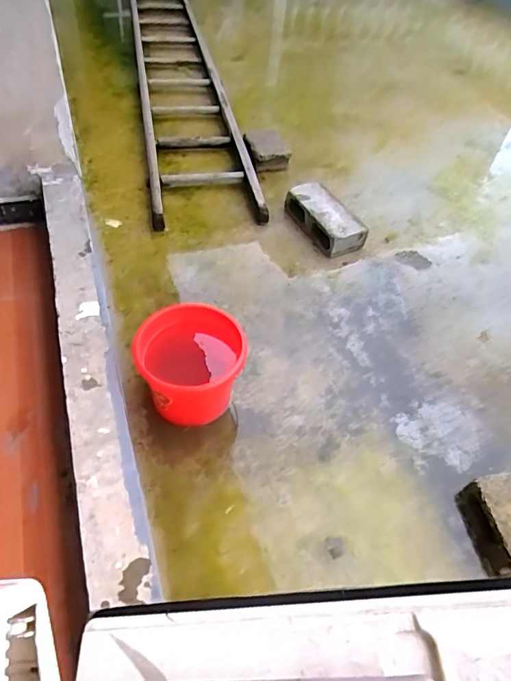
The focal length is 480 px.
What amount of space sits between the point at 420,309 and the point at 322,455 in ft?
2.356

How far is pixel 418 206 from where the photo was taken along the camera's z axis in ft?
6.893

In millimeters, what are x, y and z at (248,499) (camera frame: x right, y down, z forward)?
(-18, 442, 1336)

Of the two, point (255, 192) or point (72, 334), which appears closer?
point (72, 334)

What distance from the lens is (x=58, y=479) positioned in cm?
131.1

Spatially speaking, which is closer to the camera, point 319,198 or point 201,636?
point 201,636

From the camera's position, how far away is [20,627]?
10.64 inches

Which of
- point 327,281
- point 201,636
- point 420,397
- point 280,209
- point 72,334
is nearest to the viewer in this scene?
point 201,636

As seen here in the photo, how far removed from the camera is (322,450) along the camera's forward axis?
1.445 meters

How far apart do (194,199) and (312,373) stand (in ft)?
2.983

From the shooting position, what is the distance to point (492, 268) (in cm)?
192.4

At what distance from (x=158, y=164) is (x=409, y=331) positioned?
127.4 centimetres

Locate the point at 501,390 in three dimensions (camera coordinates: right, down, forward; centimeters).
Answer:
(81.9, 16.8, 160.0)

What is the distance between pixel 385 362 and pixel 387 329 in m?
0.134

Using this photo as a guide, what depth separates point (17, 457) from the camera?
4.313 ft

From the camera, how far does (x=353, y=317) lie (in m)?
1.739

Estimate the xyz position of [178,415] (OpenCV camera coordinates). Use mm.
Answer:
(-224, 218, 1393)

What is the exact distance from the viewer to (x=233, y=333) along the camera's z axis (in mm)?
1399

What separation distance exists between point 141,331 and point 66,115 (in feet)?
2.574

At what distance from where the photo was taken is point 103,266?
181.6 centimetres

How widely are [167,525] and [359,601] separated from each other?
1111mm

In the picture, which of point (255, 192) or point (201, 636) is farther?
point (255, 192)

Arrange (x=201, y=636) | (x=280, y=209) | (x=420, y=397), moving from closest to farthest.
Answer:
(x=201, y=636) < (x=420, y=397) < (x=280, y=209)
